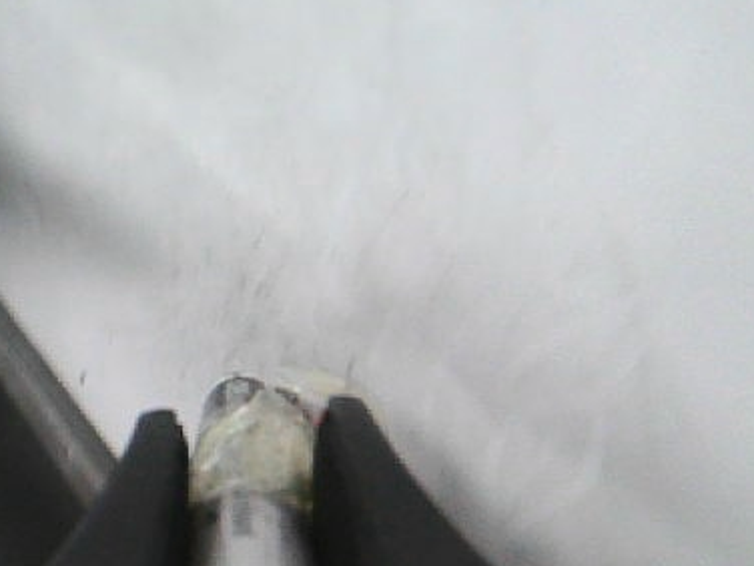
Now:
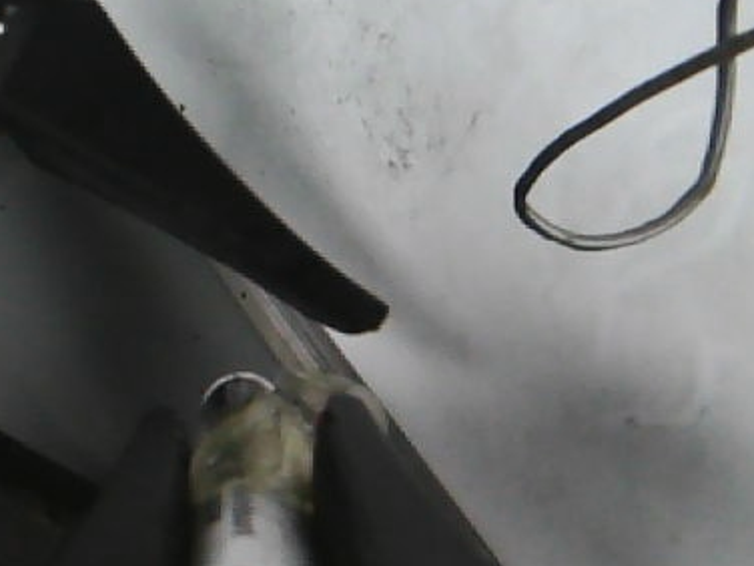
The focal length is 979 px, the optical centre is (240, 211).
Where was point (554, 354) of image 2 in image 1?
out of view
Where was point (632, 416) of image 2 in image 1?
out of view
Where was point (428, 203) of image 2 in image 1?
hidden
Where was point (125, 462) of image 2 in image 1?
on the gripper
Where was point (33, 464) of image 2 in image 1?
moved
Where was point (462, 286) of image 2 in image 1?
hidden
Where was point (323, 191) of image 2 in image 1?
hidden
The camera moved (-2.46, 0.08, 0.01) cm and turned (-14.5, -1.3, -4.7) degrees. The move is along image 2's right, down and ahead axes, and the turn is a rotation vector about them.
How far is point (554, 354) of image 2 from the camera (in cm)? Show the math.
Match in image 1: out of view, so can't triangulate
Depth by eye ≈ 22.4 cm
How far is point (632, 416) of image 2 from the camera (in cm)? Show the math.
Match in image 1: out of view, so can't triangulate
Depth by eye ≈ 21.3 cm
